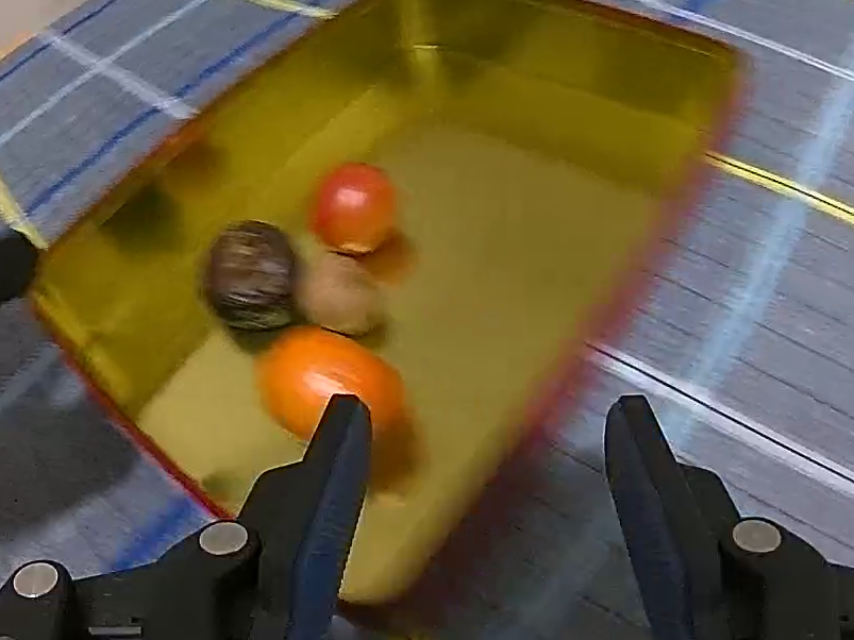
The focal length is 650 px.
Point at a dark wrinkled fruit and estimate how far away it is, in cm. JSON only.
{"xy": [251, 263], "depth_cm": 21.4}
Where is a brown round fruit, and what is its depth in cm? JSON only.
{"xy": [339, 296], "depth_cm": 21.0}
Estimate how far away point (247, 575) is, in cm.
6.9
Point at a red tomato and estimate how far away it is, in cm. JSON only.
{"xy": [357, 196], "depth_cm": 22.9}
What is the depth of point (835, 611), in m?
0.058
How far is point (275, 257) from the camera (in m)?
0.218
